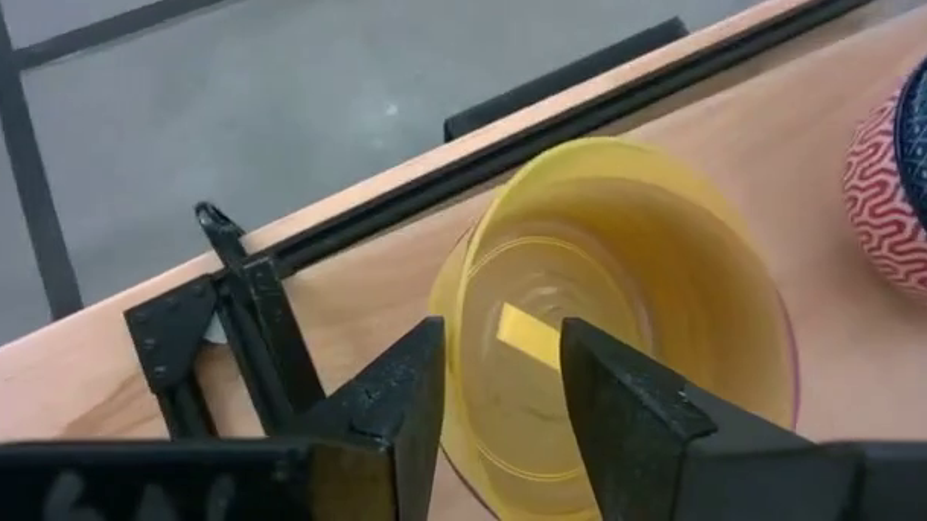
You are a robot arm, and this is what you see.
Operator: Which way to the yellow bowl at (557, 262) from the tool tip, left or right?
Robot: right
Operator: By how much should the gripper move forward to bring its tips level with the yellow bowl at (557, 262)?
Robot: about 4.2 centimeters
